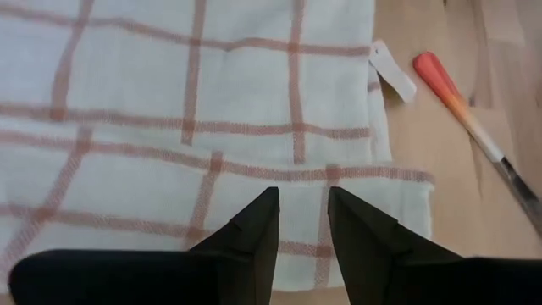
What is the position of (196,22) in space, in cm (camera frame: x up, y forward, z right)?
(9.0, 18.4, -5.2)

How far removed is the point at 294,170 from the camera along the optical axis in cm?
16.9

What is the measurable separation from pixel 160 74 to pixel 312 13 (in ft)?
0.381

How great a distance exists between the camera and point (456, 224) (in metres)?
0.188

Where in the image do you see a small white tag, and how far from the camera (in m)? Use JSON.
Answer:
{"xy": [392, 71], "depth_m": 0.213}

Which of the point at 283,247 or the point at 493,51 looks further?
the point at 493,51

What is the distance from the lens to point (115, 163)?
14.6 cm

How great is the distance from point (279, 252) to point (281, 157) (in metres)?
0.056

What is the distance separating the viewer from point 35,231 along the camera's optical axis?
0.129 metres

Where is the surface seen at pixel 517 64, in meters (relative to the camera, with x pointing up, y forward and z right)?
(0.084, 0.253, 0.227)

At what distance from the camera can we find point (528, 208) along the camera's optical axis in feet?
0.682

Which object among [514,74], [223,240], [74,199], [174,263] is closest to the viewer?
[174,263]

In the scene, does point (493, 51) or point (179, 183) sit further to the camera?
point (493, 51)

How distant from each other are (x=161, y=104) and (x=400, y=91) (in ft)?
0.565

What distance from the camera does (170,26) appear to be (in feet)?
0.585

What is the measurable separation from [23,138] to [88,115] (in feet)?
0.102

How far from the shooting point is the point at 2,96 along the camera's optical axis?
14.2cm

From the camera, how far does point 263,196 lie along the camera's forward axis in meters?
0.094
